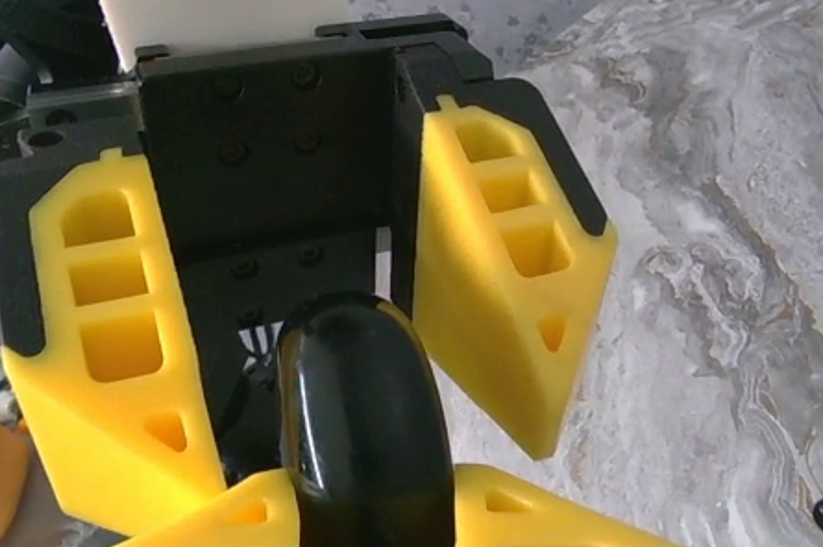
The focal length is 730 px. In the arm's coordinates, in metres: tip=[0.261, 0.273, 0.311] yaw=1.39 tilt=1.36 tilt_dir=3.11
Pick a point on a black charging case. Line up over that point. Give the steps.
Black charging case: pixel (367, 503)
Going straight down, the gripper lands at: (376, 508)
Gap right in the image ≈ 0.006 m
Gap up in the image ≈ -0.007 m
Image right, in the arm's axes = (cos(yaw), sin(yaw)) = (cos(1.39), sin(1.39)) = (0.180, 0.984)
Image up, in the arm's axes = (-sin(yaw), cos(yaw)) = (-0.984, 0.180)
Move = gap right × image right + gap up × image up = 0.006 × (0.180, 0.984) + (-0.007) × (-0.984, 0.180) = (0.008, 0.005) m
Goal = tip + move = (0.261, 0.273) + (0.008, 0.005) = (0.269, 0.278) m
Length of the move = √(0.008² + 0.005²) = 0.009 m
Lined up to begin with (within 0.02 m)? 0.009 < 0.02, so yes
